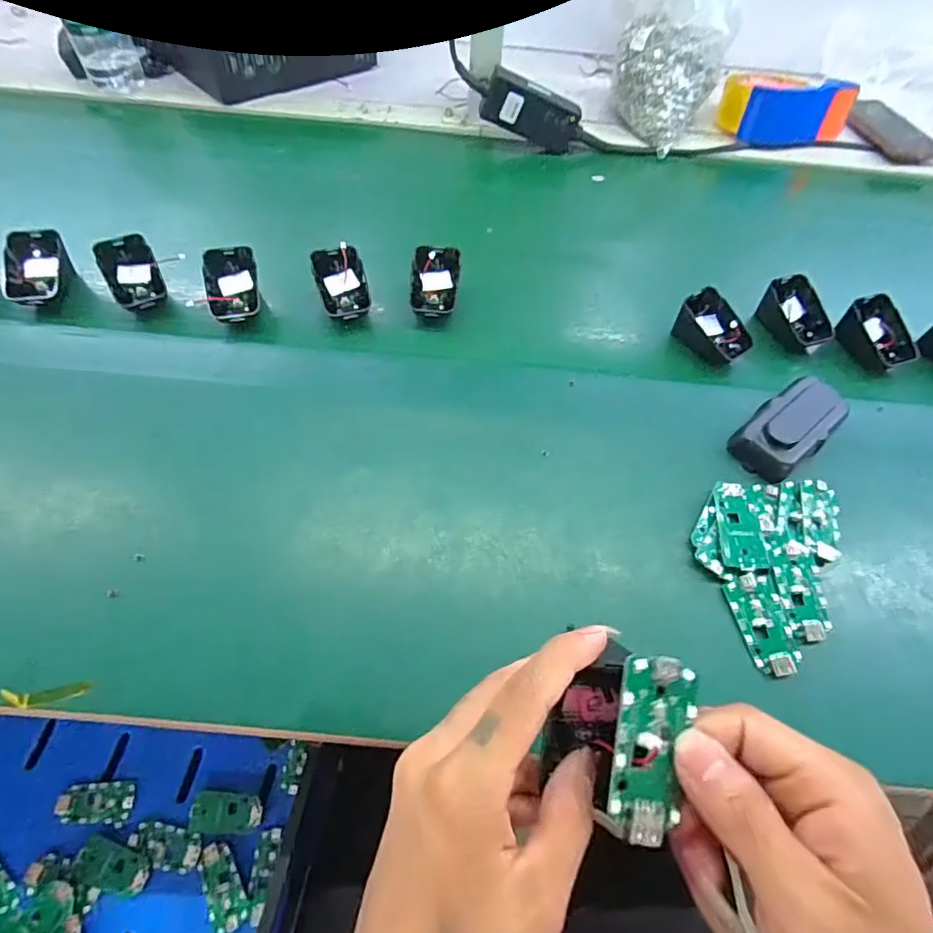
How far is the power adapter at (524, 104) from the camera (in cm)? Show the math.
Edge pixels: (487, 90), (577, 135)
True span: about 12.1 cm
Span in pixels = sqrt((577 - 487)^2 + (135 - 90)^2) = 101 px
Focal length: about 540 px
Distance = focal length * true span / span in pixels = 540 * 12.1 / 101 = 64.7 cm
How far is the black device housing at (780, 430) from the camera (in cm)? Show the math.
Edge pixels: (747, 471), (831, 387)
True span: about 9.5 cm
Span in pixels = sqrt((831 - 747)^2 + (471 - 387)^2) = 119 px
Distance = focal length * true span / span in pixels = 540 * 9.5 / 119 = 43.1 cm
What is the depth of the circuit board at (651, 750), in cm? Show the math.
Edge pixels: (664, 656), (639, 846)
True span: about 7.3 cm
Span in pixels = sqrt((664 - 639)^2 + (846 - 656)^2) = 192 px
Distance = focal length * true span / span in pixels = 540 * 7.3 / 192 = 20.5 cm
